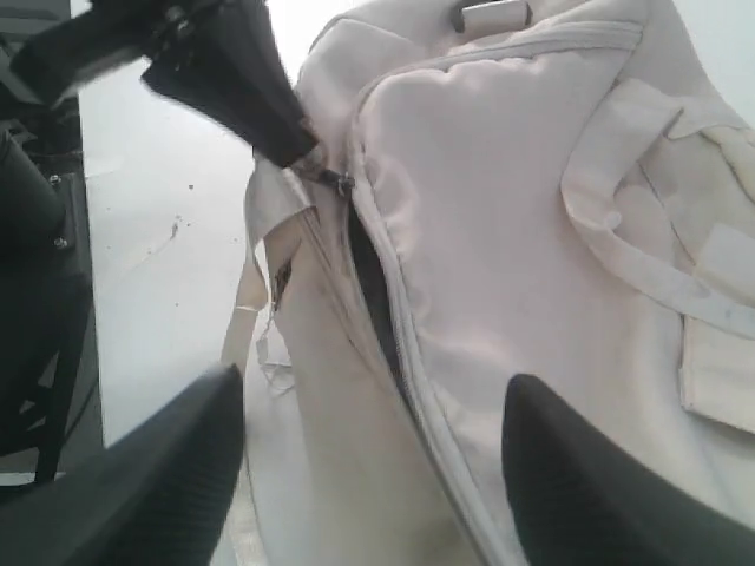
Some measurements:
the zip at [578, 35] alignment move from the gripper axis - right 13 cm, up 7 cm
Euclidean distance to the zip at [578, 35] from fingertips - 31 cm
